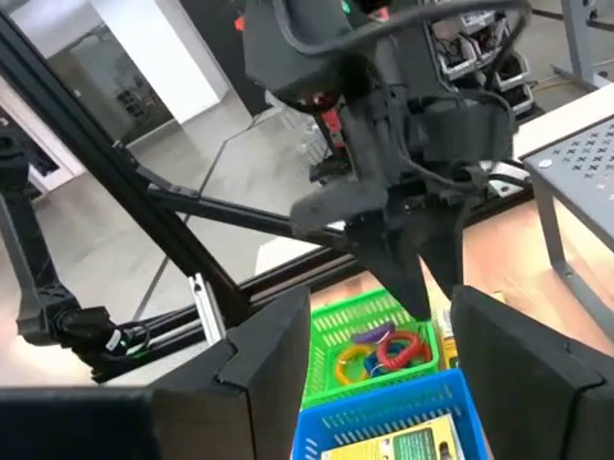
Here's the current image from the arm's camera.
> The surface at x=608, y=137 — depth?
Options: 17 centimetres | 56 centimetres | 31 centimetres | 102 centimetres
31 centimetres
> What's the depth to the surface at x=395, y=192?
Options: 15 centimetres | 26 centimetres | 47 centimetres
26 centimetres
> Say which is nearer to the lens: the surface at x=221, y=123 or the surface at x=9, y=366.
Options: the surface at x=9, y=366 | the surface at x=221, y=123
the surface at x=9, y=366
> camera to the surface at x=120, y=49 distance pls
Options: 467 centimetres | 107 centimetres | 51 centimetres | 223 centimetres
467 centimetres
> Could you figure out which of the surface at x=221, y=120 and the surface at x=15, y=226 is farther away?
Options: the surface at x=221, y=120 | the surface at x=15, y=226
the surface at x=221, y=120
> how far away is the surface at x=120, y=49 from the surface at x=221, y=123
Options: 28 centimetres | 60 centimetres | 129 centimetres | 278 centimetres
129 centimetres
